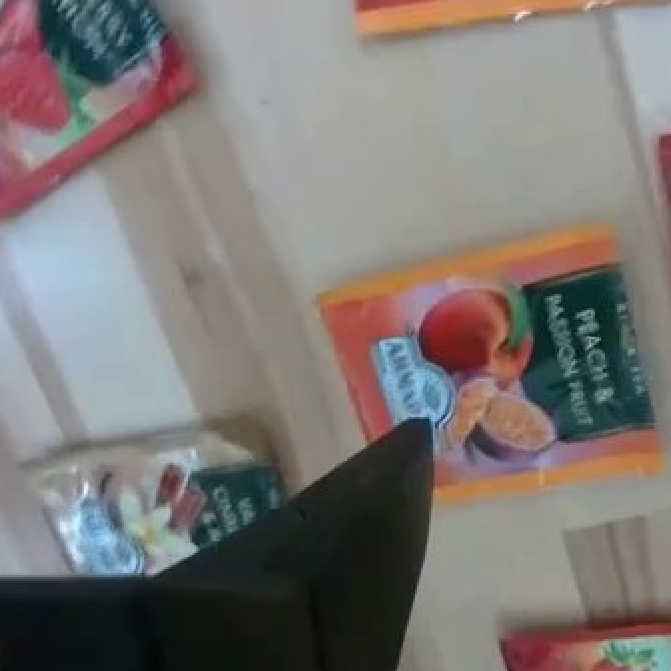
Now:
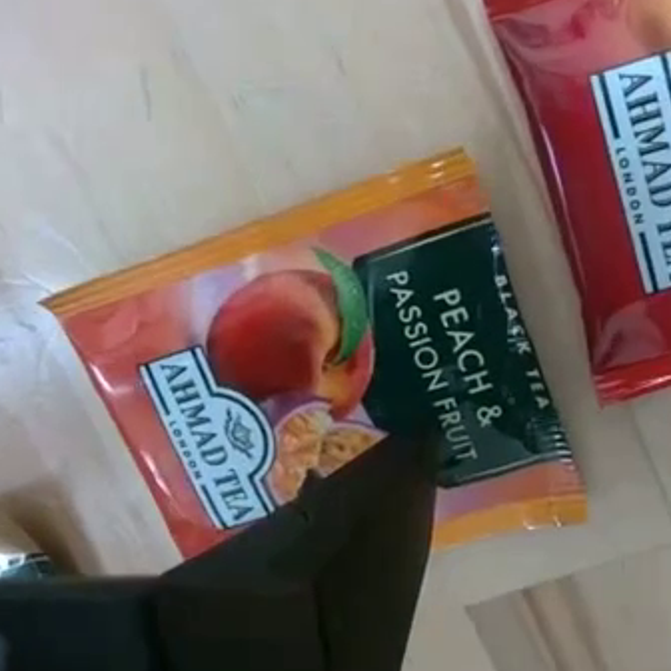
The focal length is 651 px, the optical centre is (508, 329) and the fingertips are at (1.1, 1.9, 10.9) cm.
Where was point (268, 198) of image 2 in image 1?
[471, 240]
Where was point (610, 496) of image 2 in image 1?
out of view
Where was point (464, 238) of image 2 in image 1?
[600, 277]
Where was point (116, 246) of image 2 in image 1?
[364, 262]
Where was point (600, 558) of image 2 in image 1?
[667, 504]
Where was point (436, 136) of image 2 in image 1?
[593, 211]
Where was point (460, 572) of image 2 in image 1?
[563, 505]
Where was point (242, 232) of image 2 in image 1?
[453, 262]
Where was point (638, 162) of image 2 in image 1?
out of view
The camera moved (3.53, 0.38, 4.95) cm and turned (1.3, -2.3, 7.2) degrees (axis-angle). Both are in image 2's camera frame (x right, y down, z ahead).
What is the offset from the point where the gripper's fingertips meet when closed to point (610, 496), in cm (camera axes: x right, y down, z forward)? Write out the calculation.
Same point in image 1: out of view, so can't triangulate
Depth ≈ 10.7 cm
Right of the camera = (x - centre x) · depth / focal length = (610 - 508) · 10.7 / 651 = 1.7 cm
Down from the camera = (y - centre y) · depth / focal length = (496 - 329) · 10.7 / 651 = 2.7 cm
From the fingertips = (right, down, depth) - fingertips = (1.7, 2.7, 10.7) - (1.1, 1.9, 10.9) = (0.6, 0.8, -0.2) cm
Would the fingertips close on that exact spot? yes
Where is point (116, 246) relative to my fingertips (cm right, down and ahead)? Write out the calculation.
Same point in image 1: (364, 262)
Lens distortion: small
Without the rotation = (364, 262) rotated by (-1.3, 2.3, -7.2) degrees = (385, 294)
Disparity in x = 385 - 116 = 269 px
Pixels from centre = 385 - 508 = -123 px
Depth = (focal length · move right - pixels from centre · move ahead) / disparity = (651 · 3.53 - (-123) · 4.95) / 269 = (2298.03 - (-608.85)) / 269 = 2906.88 / 269 = 10.8 cm
Right of the camera = (x - centre x) · depth / focal length = (116 - 508) · 10.8 / 651 = -6.5 cm
Down from the camera = (y - centre y) · depth / focal length = (246 - 329) · 10.8 / 651 = -1.4 cm
From the fingertips = (right, down, depth) - fingertips = (-6.5, -1.4, 10.8) - (1.1, 1.9, 10.9) = (-7.6, -3.3, -0.1) cm
Would the fingertips close on that exact spot? no
